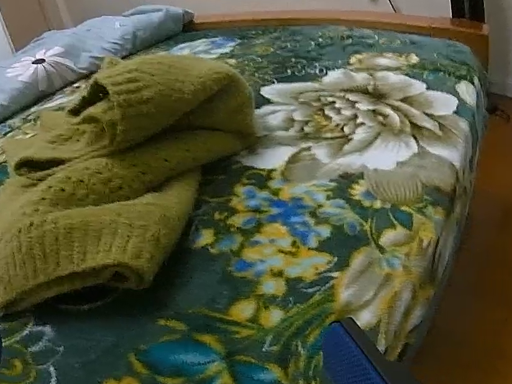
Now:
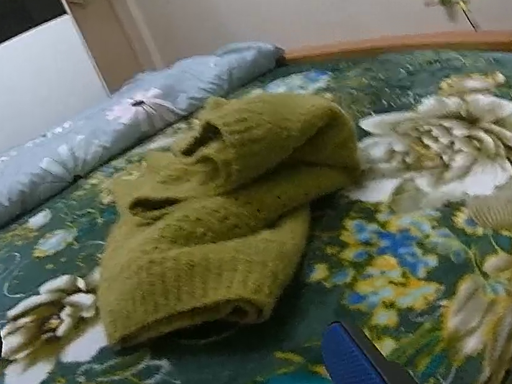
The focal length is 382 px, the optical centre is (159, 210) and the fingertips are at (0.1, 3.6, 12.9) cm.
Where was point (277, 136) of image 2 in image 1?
[166, 97]
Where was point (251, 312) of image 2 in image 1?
[132, 278]
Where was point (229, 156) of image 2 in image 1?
[115, 116]
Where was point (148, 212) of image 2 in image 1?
[33, 172]
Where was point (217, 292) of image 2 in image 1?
[95, 257]
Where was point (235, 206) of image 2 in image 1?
[120, 168]
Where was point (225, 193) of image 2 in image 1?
[110, 154]
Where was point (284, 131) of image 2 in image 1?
[174, 93]
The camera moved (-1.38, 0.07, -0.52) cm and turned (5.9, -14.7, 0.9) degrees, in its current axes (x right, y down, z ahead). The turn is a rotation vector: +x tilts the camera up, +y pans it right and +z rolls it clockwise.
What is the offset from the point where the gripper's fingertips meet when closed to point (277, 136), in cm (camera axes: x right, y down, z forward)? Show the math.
In image 1: (166, 97)
Lens distortion: too large to triangulate
Depth by eye ~ 27.1 cm
Right of the camera ~ 8.7 cm
Down from the camera ~ -5.6 cm
From the fingertips = (right, down, depth) - fingertips = (8.7, -5.6, 27.1) - (0.1, 3.6, 12.9) = (8.6, -9.2, 14.2) cm
Between the fingers? no
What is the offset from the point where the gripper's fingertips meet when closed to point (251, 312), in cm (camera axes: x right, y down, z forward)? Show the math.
In image 1: (132, 278)
Lens distortion: too large to triangulate
Depth by eye ~ 21.2 cm
Right of the camera ~ 5.3 cm
Down from the camera ~ 5.9 cm
From the fingertips = (right, down, depth) - fingertips = (5.3, 5.9, 21.2) - (0.1, 3.6, 12.9) = (5.2, 2.3, 8.3) cm
Between the fingers? no
